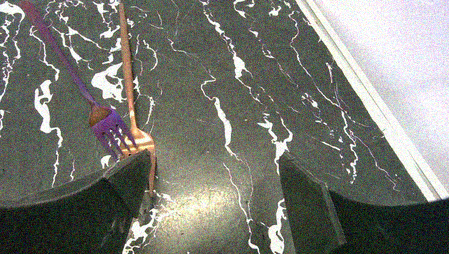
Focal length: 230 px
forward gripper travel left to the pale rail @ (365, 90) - 10.6 centimetres
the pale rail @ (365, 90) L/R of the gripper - right
